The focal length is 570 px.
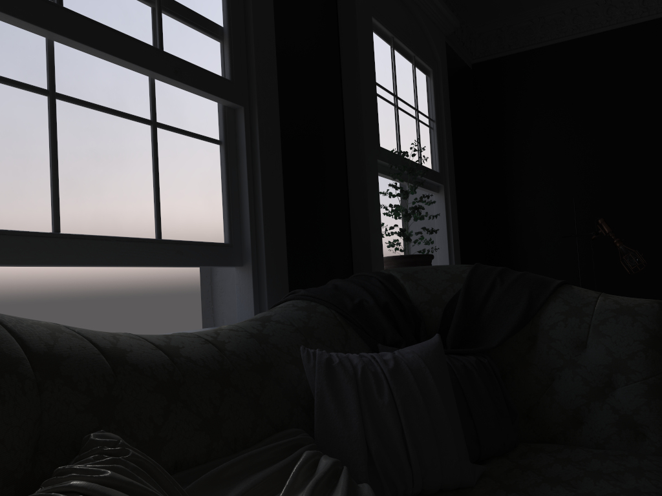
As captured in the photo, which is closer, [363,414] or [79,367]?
[79,367]

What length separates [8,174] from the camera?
1694mm

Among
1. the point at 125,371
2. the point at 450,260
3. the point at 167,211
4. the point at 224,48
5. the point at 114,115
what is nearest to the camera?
the point at 125,371

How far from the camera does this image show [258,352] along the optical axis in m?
1.70

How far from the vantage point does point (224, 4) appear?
8.36ft

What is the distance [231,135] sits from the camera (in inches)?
101

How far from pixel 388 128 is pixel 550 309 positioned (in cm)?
219

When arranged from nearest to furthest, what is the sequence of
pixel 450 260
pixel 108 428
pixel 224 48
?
pixel 108 428 → pixel 224 48 → pixel 450 260

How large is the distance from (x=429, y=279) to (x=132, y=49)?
1434 millimetres

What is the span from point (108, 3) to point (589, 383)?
7.20 feet

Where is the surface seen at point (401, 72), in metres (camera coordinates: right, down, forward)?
(0.54, -1.43, 4.39)

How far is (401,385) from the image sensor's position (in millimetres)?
1680

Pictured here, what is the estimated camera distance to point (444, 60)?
17.0ft

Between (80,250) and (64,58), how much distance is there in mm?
639

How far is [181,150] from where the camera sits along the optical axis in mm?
2333

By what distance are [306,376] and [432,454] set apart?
44cm

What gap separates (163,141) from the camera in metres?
2.25

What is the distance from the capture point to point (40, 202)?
1.78 m

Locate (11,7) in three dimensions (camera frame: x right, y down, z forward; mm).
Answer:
(-923, -730, 1658)

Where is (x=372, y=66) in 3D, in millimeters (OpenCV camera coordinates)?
(276, -1298, 3847)

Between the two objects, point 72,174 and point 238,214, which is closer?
point 72,174

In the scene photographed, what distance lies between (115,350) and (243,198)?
4.59 ft

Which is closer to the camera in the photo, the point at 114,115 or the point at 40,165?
the point at 40,165
